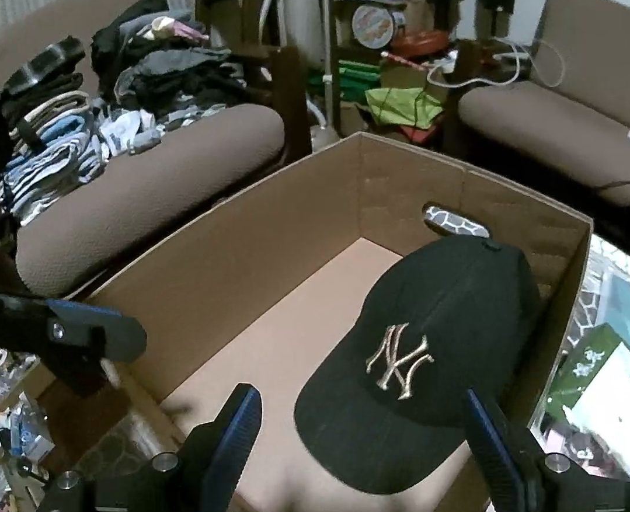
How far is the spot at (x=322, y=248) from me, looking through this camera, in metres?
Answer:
Close to 0.42 metres.
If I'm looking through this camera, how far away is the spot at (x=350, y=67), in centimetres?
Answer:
148 centimetres, roughly.
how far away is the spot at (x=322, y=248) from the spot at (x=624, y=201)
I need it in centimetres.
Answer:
Straight line: 87 centimetres.
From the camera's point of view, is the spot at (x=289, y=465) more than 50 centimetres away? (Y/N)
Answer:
N
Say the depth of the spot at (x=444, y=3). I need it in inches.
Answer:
Roughly 54 inches from the viewpoint.
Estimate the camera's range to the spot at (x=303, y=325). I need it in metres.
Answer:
Maybe 0.38 metres.
